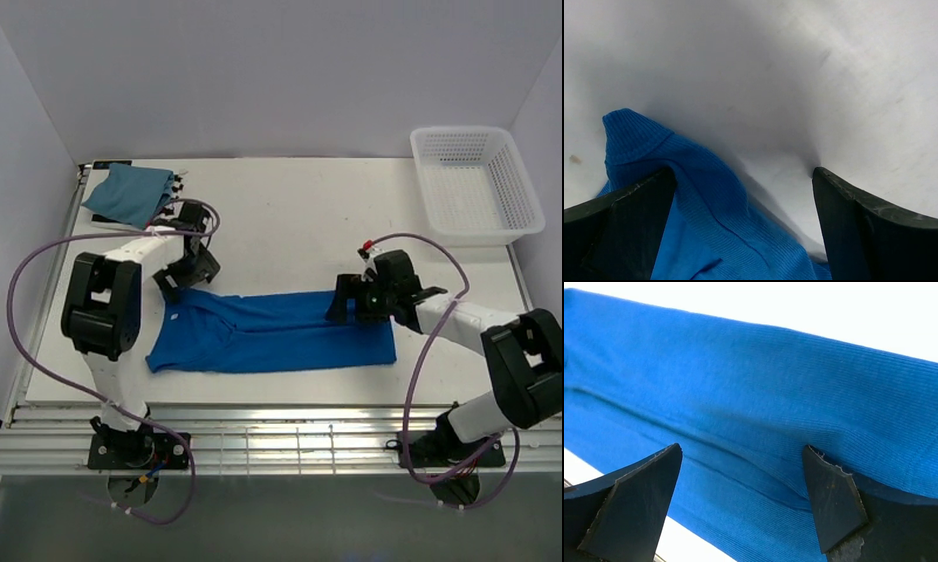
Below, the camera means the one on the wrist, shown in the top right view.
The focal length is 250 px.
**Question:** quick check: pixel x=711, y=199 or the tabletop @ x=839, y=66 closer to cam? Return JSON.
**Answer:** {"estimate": "tabletop @ x=839, y=66"}

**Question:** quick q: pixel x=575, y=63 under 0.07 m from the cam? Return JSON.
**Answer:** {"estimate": false}

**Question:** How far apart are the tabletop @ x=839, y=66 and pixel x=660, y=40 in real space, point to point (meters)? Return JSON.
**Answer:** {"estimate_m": 0.083}

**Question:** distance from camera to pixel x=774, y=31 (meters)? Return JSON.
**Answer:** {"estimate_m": 0.110}

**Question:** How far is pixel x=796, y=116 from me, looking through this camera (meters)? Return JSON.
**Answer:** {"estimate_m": 0.130}

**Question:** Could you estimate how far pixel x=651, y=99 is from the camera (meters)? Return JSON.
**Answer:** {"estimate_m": 0.127}

